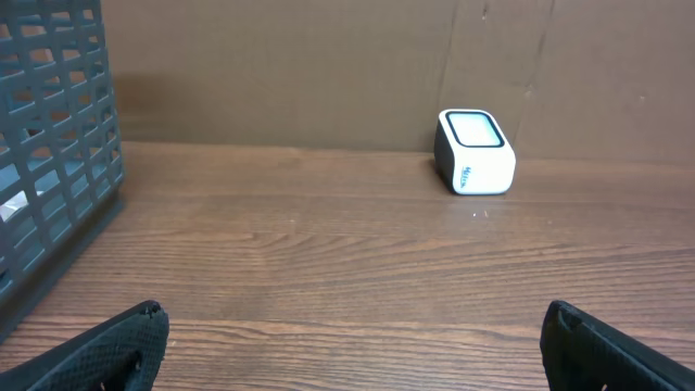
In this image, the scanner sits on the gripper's right.
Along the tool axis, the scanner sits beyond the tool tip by 39.3 cm.
